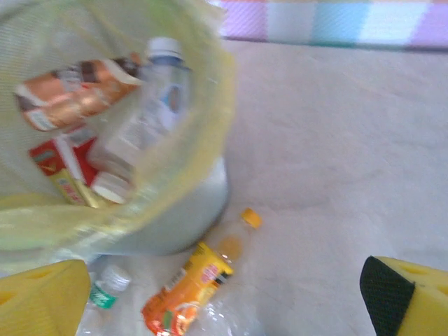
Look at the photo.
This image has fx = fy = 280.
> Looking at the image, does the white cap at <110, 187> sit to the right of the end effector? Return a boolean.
False
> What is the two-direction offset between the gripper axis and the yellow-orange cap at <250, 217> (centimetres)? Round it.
The gripper should go 4 centimetres to the right and 16 centimetres down.
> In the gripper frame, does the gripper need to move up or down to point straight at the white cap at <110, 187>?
In the gripper frame, the vertical direction toward the white cap at <110, 187> is down.
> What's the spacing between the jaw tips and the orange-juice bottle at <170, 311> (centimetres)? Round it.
I estimate 30 centimetres.
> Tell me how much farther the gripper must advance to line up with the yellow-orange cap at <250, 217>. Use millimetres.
Around 252 millimetres to go.
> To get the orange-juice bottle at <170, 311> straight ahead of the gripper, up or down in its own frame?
Move the gripper down.
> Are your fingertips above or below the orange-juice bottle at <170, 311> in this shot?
The fingertips appear above the orange-juice bottle at <170, 311> in the shot.
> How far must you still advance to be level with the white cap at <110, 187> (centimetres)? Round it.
20 centimetres more.
